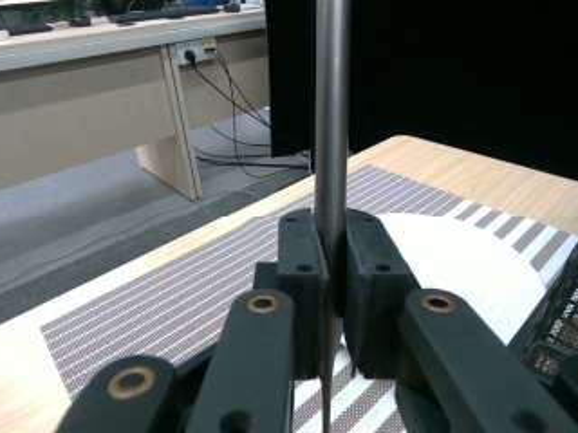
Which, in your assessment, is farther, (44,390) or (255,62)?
(255,62)

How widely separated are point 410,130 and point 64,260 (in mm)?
1395

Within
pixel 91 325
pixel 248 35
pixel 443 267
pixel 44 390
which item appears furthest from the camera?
pixel 248 35

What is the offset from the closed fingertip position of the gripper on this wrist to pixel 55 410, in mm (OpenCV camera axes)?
(-174, 128, 159)

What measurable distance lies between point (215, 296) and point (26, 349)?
0.156 m

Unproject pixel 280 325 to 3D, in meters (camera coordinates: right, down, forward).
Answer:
(-0.001, 0.018, 0.066)

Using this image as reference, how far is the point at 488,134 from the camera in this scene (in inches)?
48.12

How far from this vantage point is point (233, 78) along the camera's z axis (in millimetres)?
1718

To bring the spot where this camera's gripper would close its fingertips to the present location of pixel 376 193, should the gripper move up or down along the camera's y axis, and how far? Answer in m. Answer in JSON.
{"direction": "up", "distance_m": 0.037}

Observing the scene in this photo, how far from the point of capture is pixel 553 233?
41.0 cm

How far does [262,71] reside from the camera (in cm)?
180.1

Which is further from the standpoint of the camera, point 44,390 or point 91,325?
point 91,325

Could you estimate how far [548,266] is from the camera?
368 mm

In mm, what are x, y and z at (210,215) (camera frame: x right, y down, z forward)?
(-343, -4, 1722)

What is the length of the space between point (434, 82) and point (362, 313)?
4.521 ft

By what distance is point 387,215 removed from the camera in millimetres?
424

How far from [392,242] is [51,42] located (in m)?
1.503

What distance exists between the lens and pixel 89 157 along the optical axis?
4.826ft

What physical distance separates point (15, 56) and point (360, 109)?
116.9 cm

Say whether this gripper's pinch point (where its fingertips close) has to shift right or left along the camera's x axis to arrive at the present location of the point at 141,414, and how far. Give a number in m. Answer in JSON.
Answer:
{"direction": "left", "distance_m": 0.030}

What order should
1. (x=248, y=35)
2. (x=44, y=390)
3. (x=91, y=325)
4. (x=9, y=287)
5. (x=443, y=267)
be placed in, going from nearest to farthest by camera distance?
1. (x=44, y=390)
2. (x=91, y=325)
3. (x=443, y=267)
4. (x=9, y=287)
5. (x=248, y=35)

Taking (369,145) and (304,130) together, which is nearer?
(369,145)

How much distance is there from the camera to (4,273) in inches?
57.05

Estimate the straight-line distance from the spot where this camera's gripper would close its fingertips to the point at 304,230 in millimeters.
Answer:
16

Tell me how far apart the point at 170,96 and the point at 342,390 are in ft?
5.007

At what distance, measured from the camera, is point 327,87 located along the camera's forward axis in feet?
0.297

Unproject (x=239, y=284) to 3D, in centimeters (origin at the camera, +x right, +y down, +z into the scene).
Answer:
(-4.7, 6.4, 37.1)
